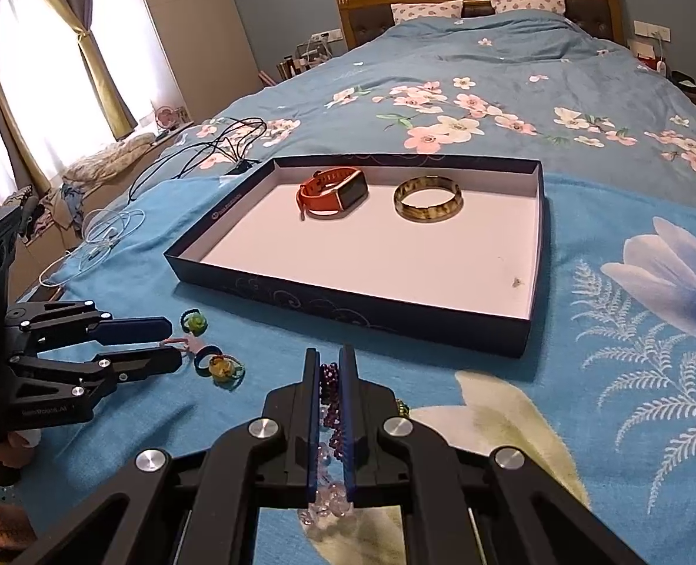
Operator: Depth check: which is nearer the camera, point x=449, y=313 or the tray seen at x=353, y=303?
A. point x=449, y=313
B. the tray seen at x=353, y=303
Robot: A
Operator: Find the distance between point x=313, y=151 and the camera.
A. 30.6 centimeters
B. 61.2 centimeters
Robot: B
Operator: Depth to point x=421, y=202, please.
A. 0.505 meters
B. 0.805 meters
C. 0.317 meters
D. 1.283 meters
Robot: C
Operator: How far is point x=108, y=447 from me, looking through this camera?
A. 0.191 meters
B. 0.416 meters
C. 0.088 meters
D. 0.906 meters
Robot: A
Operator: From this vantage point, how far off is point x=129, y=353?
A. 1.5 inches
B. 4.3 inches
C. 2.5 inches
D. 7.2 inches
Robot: D
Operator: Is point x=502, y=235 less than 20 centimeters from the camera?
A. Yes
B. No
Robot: B
